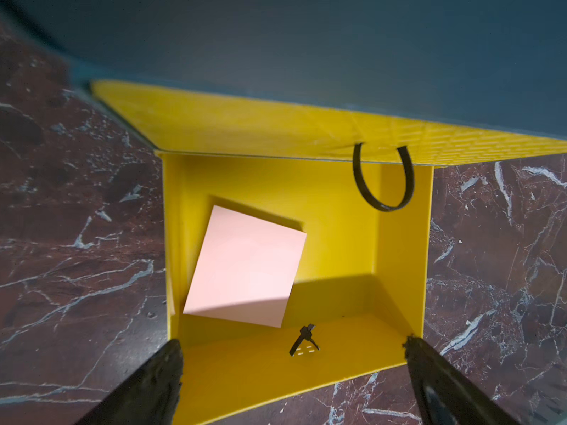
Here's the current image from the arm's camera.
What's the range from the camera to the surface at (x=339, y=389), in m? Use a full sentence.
The surface at (x=339, y=389) lies at roughly 0.239m from the camera.
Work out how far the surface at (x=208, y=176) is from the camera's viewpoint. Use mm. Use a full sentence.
The surface at (x=208, y=176) appears at a camera distance of 185mm.
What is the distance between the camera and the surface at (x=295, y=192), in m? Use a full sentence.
From the viewpoint of this photo, the surface at (x=295, y=192) is 0.208m away.
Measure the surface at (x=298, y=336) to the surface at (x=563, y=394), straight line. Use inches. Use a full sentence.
The segment joining the surface at (x=298, y=336) and the surface at (x=563, y=394) has a length of 21.0in.
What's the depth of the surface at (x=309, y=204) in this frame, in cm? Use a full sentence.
The surface at (x=309, y=204) appears at a camera distance of 21.3cm.
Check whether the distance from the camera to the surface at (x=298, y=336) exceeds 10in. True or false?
False
